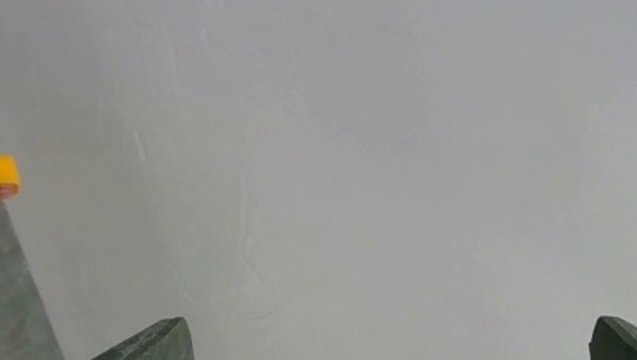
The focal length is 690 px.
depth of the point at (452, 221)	84 cm
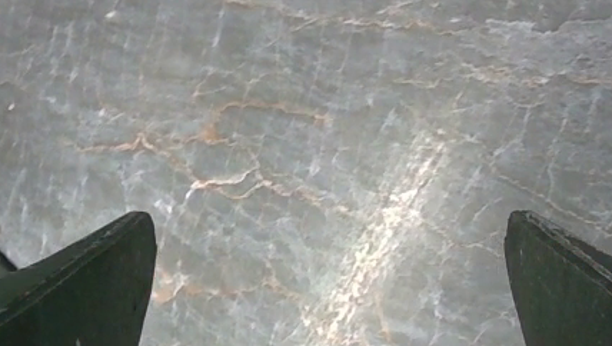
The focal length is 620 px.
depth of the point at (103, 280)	12 cm
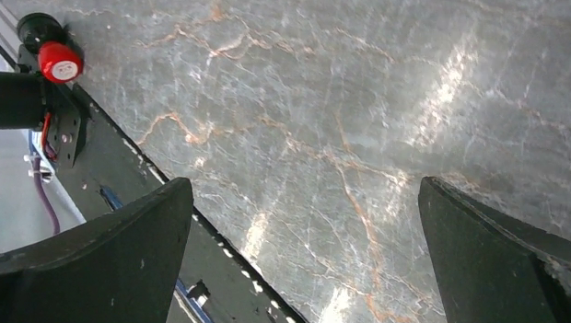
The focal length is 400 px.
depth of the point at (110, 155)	38 cm
